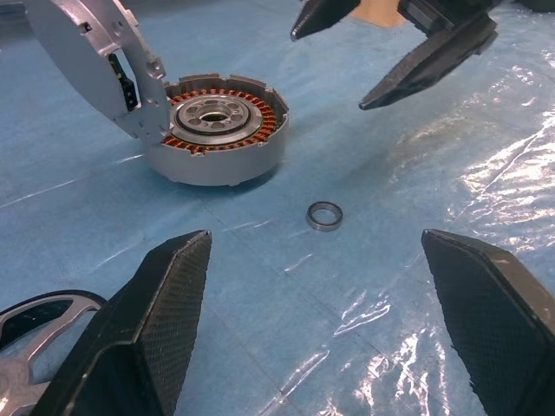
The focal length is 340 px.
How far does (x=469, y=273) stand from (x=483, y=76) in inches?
14.12

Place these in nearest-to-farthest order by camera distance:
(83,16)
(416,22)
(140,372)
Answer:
(140,372)
(83,16)
(416,22)

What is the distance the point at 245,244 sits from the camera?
7.00 inches

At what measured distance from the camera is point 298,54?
0.365 meters

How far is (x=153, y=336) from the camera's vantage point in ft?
0.206

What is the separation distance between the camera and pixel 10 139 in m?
0.232

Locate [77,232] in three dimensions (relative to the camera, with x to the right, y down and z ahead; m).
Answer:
(-0.106, 0.011, 0.177)

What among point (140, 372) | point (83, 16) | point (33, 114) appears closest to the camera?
point (140, 372)

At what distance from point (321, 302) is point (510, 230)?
0.128 meters

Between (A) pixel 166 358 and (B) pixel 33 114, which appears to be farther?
(B) pixel 33 114

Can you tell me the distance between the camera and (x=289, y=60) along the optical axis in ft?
1.154

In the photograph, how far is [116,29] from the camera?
0.120m

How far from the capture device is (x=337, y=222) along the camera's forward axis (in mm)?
187

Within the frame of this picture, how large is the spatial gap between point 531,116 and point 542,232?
0.151m

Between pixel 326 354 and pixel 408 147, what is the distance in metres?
0.171

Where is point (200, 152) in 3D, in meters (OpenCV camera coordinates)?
(-0.042, -0.032, 0.183)

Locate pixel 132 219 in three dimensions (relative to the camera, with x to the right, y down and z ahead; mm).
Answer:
(-80, 5, 186)

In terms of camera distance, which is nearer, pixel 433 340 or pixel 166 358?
pixel 166 358

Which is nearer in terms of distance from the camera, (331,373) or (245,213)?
(331,373)

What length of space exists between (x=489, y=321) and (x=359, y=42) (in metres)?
0.404

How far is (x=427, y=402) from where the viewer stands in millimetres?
131

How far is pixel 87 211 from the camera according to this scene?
0.616 feet

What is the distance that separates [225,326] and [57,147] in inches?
6.93
